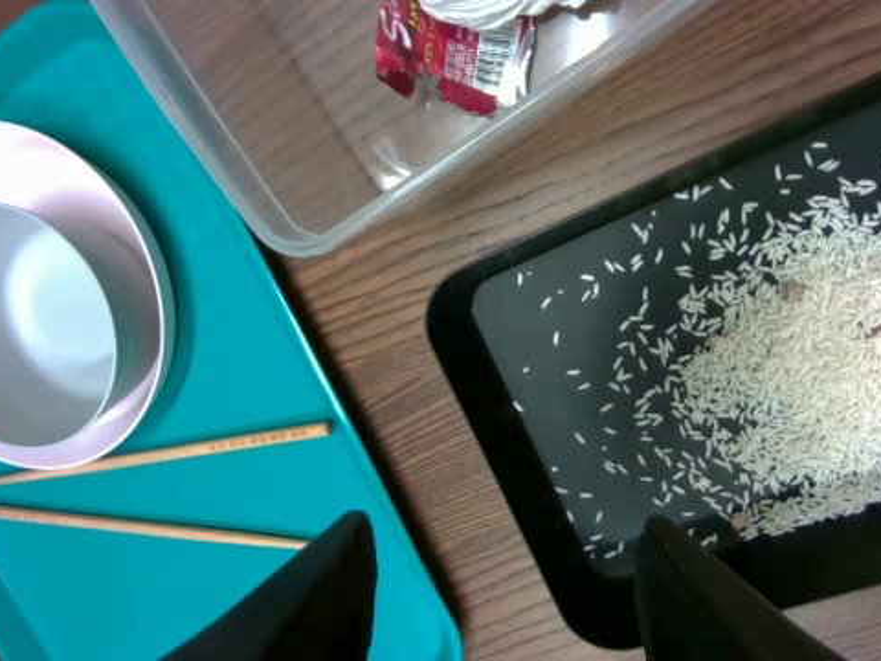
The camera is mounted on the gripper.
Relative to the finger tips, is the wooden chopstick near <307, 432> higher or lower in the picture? The wooden chopstick near <307, 432> is higher in the picture.
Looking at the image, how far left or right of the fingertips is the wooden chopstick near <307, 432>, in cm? Approximately 10.6cm to the left.
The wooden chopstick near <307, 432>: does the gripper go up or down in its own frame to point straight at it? It's down.
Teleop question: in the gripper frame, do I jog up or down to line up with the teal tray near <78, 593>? Shift down.
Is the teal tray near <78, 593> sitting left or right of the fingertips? Left!
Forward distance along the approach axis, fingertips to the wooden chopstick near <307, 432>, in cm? Around 19.3cm to go.
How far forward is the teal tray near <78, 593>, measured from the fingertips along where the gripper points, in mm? 197mm in the pointing direction.
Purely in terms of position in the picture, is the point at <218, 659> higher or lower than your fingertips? The point at <218, 659> is lower in the picture.
